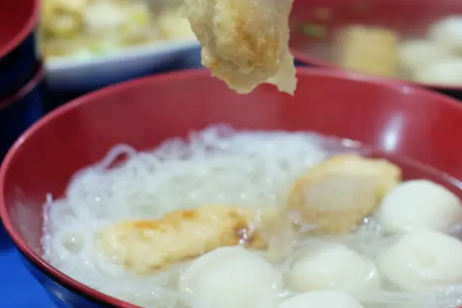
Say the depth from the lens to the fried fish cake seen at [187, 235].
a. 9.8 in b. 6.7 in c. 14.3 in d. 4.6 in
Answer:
c. 14.3 in
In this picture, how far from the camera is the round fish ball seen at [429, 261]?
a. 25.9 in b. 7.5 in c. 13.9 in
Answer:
c. 13.9 in
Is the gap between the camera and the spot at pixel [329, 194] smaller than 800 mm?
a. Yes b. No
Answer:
a. Yes
